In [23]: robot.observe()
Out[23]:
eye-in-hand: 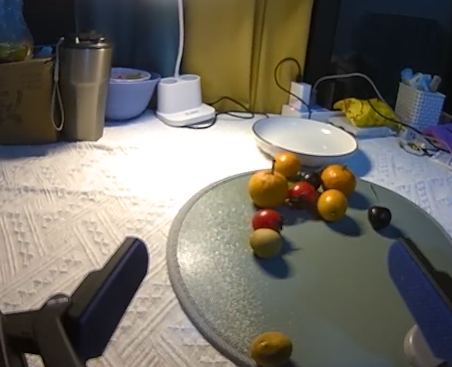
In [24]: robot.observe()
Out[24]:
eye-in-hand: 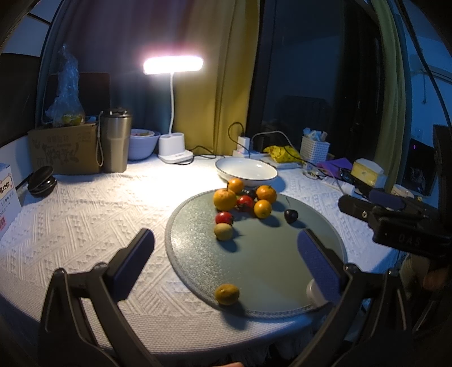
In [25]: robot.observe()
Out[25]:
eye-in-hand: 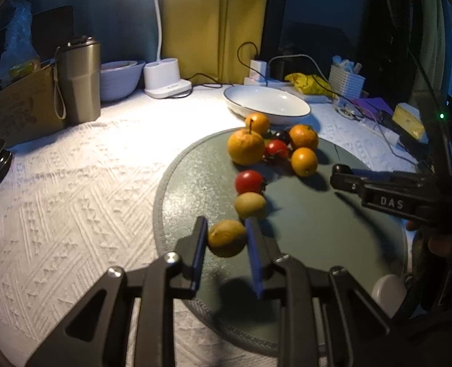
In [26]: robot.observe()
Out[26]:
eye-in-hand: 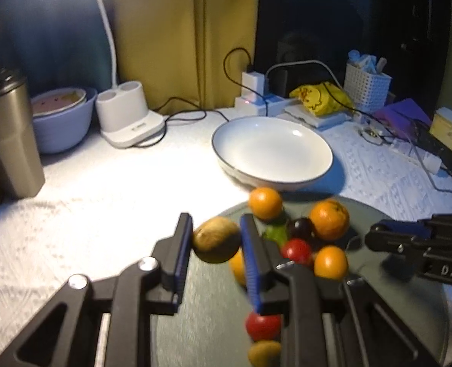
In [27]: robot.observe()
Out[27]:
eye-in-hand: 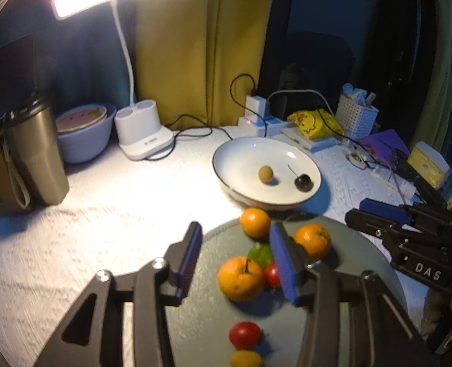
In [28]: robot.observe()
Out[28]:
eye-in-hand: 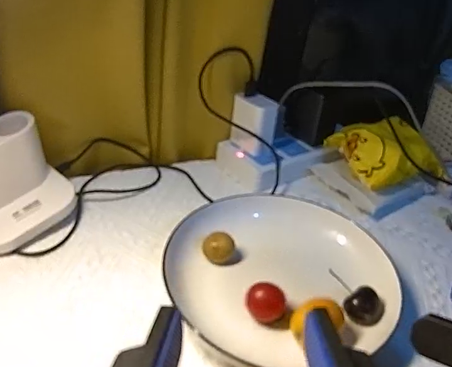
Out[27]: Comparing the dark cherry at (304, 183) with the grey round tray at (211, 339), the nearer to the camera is the grey round tray.
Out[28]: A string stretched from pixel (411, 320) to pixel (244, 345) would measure fourteen centimetres.
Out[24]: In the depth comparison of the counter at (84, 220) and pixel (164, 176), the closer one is the counter at (84, 220).
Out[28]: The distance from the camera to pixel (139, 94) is thirty-six centimetres.
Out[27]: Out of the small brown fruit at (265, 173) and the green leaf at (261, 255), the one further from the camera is the small brown fruit.
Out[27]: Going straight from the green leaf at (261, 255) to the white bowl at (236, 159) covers eighteen centimetres.
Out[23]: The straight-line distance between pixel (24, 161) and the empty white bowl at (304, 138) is forty-six centimetres.
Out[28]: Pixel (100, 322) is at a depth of twenty-four centimetres.
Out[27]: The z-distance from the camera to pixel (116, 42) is twenty-two centimetres.
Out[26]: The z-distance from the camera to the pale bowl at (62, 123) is twenty-seven centimetres.
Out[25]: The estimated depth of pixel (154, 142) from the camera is twenty-four centimetres.
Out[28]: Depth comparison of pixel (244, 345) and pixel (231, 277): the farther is pixel (231, 277).
